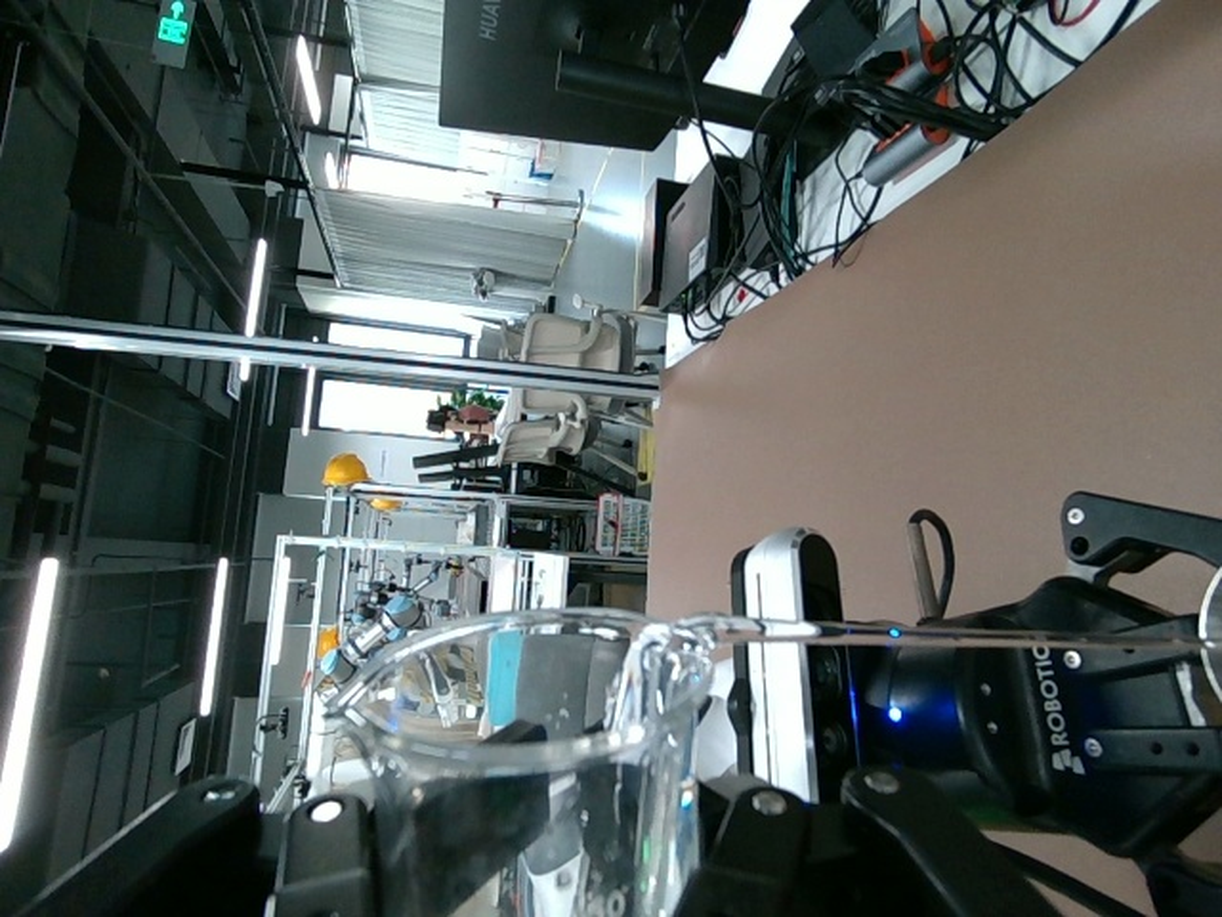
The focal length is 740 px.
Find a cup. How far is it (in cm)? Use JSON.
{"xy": [541, 774], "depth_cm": 10.6}
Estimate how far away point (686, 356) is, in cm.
130.5
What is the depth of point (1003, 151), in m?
0.574
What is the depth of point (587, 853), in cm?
11.1
